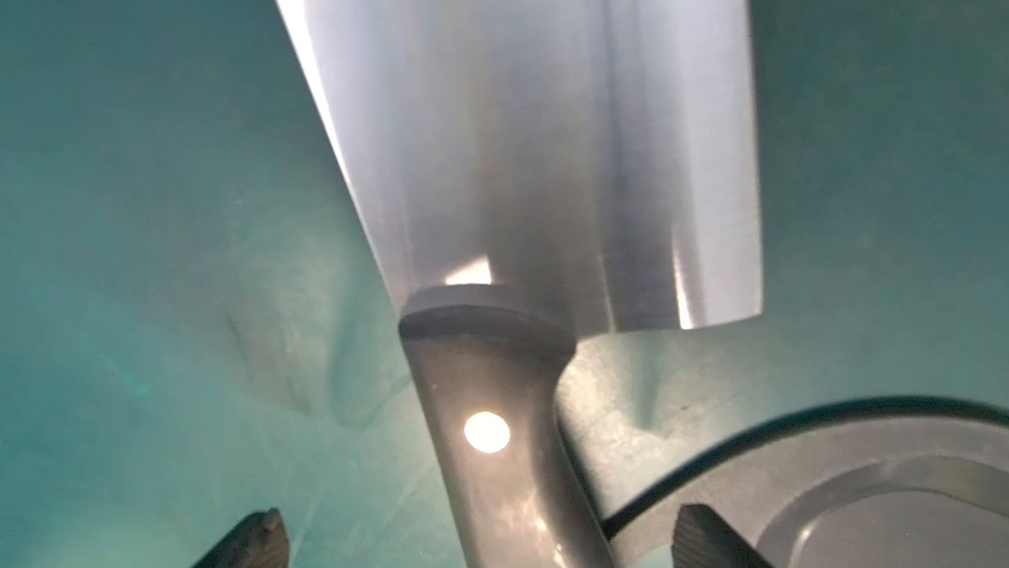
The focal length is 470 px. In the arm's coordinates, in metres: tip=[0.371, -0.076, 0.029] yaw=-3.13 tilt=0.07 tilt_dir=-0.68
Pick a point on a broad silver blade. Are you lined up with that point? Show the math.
Broad silver blade: pixel (509, 49)
Spot straight below the gripper: (482, 510)
Error right in the picture ~ 0.003 m
Error up in the picture ~ 0.081 m
Picture right, in the arm's axes = (cos(yaw), sin(yaw)) = (cos(-3.13), sin(-3.13)) = (-1.000, -0.012)
Picture up, in the arm's axes = (-sin(yaw), cos(yaw)) = (0.012, -1.000)
Move = error right * picture right + error up * picture up = 0.003 * (-1.000, -0.012) + 0.081 * (0.012, -1.000) = (-0.002, -0.081) m
Target = tip + move = (0.371, -0.076) + (-0.002, -0.081) = (0.369, -0.157) m
Distance to move = sqrt((-0.002)**2 + (-0.081)**2) = 0.081 m
Lined up (within 0.02 m)? 0.081 >= 0.02, so no
